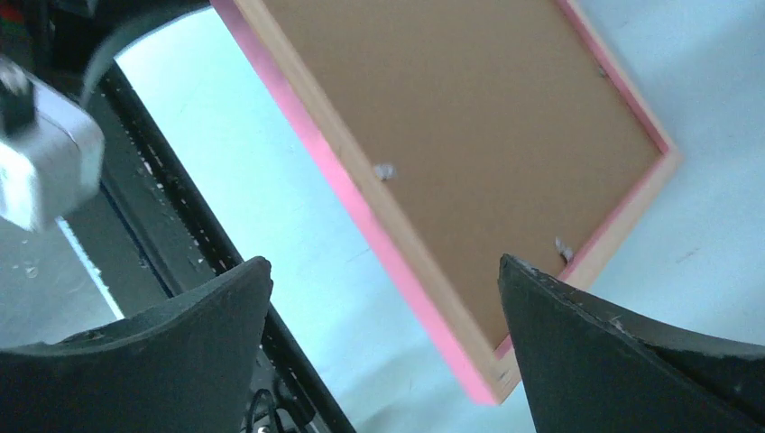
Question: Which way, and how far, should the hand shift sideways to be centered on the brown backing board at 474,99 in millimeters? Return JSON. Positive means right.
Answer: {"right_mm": 61}

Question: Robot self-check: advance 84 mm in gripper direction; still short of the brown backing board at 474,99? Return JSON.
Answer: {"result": true}

